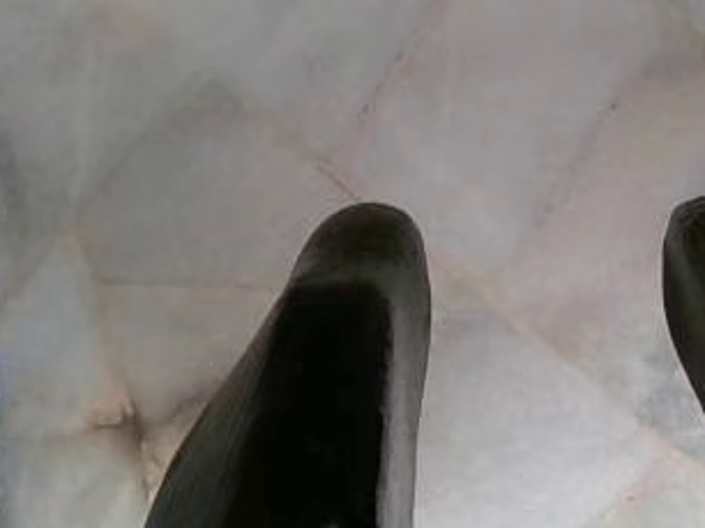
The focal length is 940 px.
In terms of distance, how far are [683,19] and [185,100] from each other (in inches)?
14.85

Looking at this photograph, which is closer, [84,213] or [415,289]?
[415,289]

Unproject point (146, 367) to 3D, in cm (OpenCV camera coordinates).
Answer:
(-14.1, 7.0, 67.8)

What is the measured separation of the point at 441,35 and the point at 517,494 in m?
0.334

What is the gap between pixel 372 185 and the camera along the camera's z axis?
676mm

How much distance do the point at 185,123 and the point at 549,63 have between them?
27.1 centimetres

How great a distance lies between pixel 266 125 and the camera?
68.1 cm

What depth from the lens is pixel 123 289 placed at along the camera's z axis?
2.233 ft

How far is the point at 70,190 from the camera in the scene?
2.248 ft

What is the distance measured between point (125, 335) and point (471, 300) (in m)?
0.244

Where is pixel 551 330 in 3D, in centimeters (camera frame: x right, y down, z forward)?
(14.4, 4.8, 66.6)

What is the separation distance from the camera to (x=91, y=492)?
67.7 cm

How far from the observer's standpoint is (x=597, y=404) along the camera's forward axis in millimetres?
663

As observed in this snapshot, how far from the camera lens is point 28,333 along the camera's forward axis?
683 millimetres

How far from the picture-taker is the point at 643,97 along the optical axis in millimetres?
671

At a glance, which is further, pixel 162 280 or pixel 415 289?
pixel 162 280

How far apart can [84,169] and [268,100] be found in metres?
0.139

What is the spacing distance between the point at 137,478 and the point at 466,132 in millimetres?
333

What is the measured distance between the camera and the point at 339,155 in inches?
26.68

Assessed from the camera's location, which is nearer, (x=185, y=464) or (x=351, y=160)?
(x=185, y=464)

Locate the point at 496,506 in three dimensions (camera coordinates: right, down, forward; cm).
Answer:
(10.2, 16.8, 66.4)
